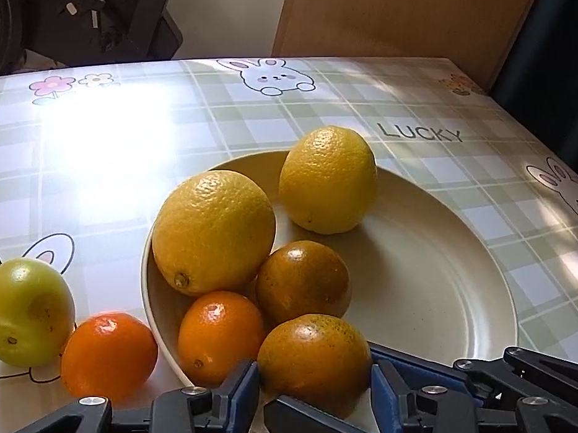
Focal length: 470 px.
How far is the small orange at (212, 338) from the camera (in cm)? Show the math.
Actual span: about 3.9 cm
Edge pixels: (179, 362), (257, 307)
Span in the image = sqrt((257 - 179)^2 + (362 - 307)^2) = 95 px
Distance = focal length * actual span / span in the image = 470 * 3.9 / 95 = 19.3 cm
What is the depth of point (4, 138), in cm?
26.7
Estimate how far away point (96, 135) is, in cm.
29.0
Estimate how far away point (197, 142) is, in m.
0.309
